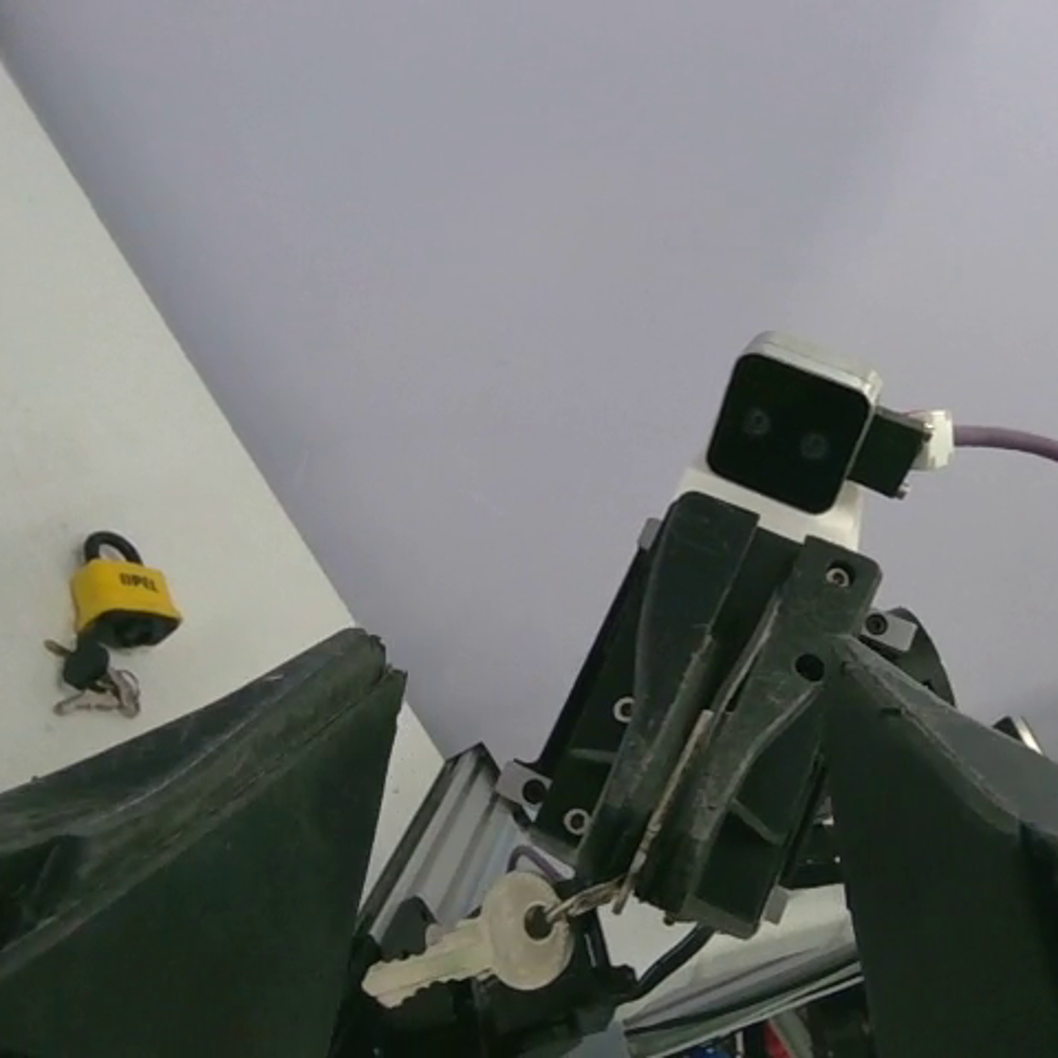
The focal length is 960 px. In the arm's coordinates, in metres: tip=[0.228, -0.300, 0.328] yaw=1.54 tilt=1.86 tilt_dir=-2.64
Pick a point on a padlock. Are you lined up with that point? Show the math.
Padlock: pixel (126, 616)
Where the gripper would land, going straight down: left of the picture
Error right in the picture ≈ -0.031 m (measured parallel to the ground, though from here the point appears right of the landing spot)
Error up in the picture ≈ 0.315 m
Picture right, in the arm's axes = (cos(yaw), sin(yaw)) = (cos(1.54), sin(1.54)) = (0.031, 1.000)
Picture up, in the arm's axes = (-sin(yaw), cos(yaw)) = (-1.000, 0.031)
Move = error right · picture right + error up · picture up = -0.031 · (0.031, 1.000) + 0.315 · (-1.000, 0.031) = (-0.316, -0.021) m
Target = tip + move = (0.228, -0.300) + (-0.316, -0.021) = (-0.088, -0.321) m
Distance to move = √((-0.316)² + (-0.021)²) = 0.317 m
Lined up (within 0.02 m)? 0.317 ≥ 0.02, so no
